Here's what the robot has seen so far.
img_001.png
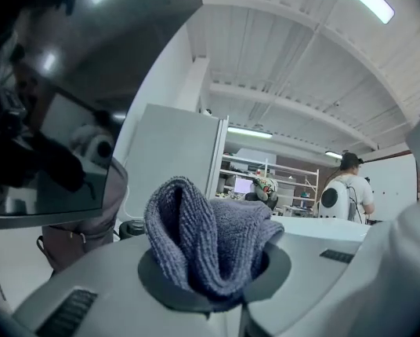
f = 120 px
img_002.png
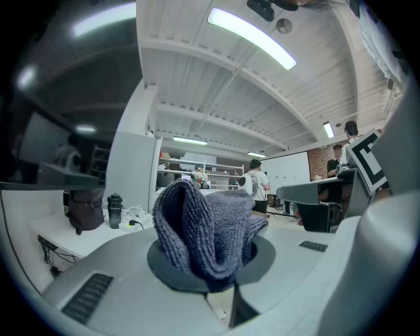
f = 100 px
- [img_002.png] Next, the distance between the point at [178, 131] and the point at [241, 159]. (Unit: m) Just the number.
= 3.53
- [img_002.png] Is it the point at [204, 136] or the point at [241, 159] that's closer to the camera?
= point at [204, 136]
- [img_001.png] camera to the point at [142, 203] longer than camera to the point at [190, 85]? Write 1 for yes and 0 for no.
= 0
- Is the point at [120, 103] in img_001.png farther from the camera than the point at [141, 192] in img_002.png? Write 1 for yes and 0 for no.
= 0
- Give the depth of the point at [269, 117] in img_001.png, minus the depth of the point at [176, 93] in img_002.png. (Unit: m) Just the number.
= 0.89
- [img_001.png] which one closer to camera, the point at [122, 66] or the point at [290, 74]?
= point at [122, 66]
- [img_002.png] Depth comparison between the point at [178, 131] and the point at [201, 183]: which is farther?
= point at [178, 131]
